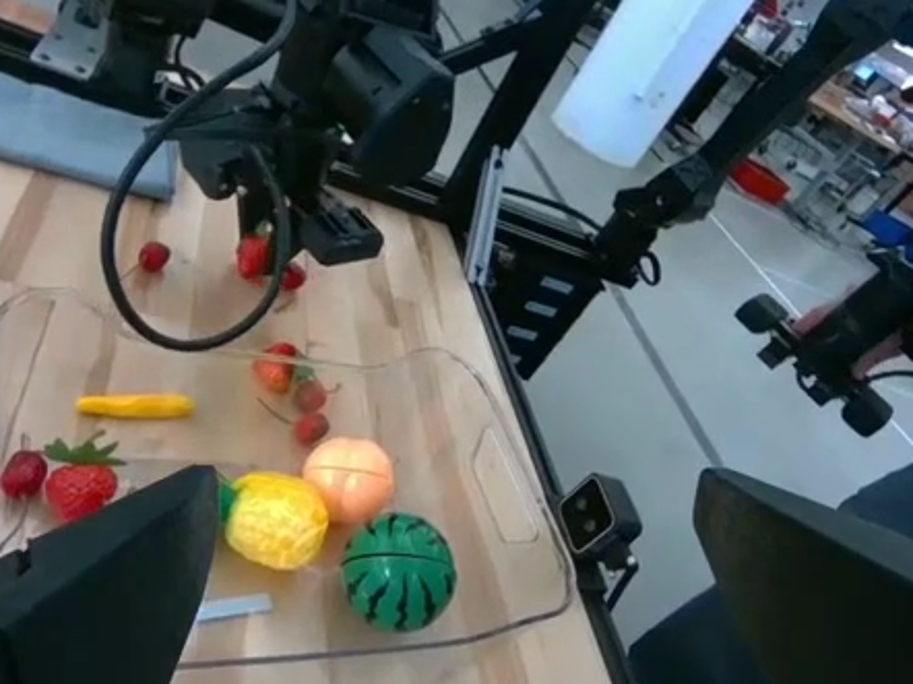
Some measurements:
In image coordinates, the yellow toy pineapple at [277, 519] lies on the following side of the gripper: left.
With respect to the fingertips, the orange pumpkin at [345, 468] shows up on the left side of the frame.
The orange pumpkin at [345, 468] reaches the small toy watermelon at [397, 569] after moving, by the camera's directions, 3.0 cm right, 4.6 cm down and 4.1 cm back.
